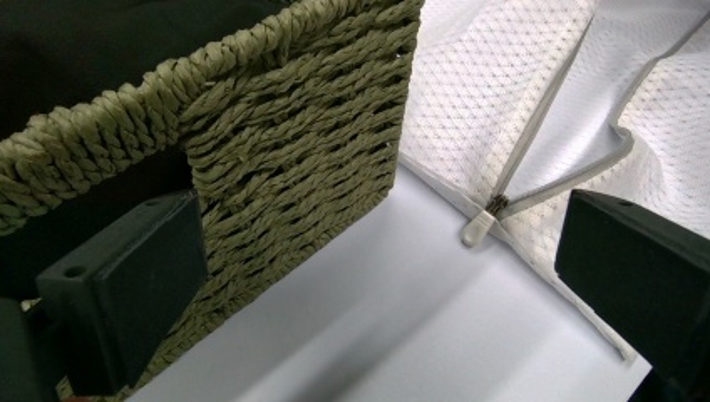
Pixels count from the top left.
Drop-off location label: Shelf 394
### Please compute the straight-line distance between point (x=516, y=220) and the green woven basket @ (x=302, y=126). Use millimeters.
130 mm

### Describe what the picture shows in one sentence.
Two dark gripper fingers frame a view of a greenish woven basket beside a white mesh bag with a partly open zipper on a white surface.

### Please tell me the depth of point (x=673, y=42) as seen from the camera. Use millimeters.
287 mm

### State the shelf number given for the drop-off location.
The drop-off location is shelf 394.

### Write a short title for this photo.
Woven basket and zippered mesh bag

